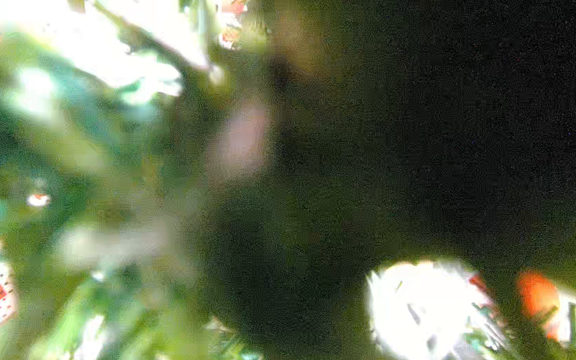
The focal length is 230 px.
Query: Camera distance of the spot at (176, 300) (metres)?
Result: 0.076 metres
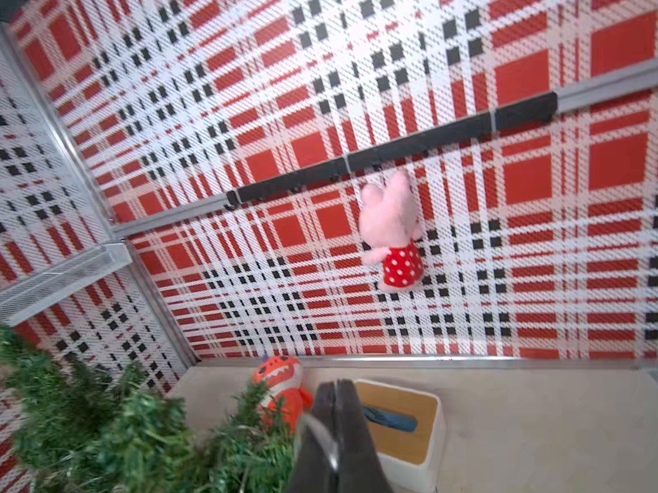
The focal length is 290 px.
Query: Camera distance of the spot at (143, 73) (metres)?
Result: 0.607 metres
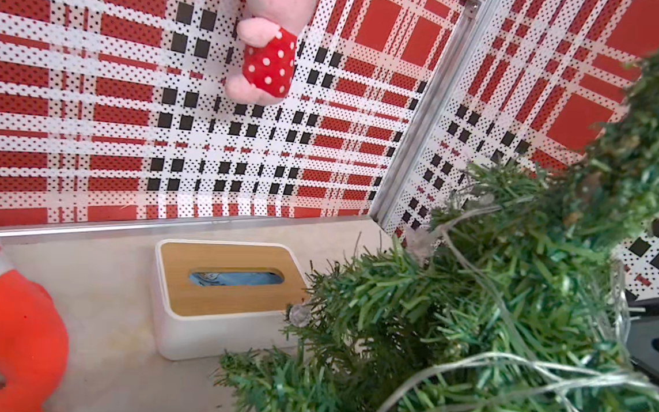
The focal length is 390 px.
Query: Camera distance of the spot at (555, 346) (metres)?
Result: 0.151 metres
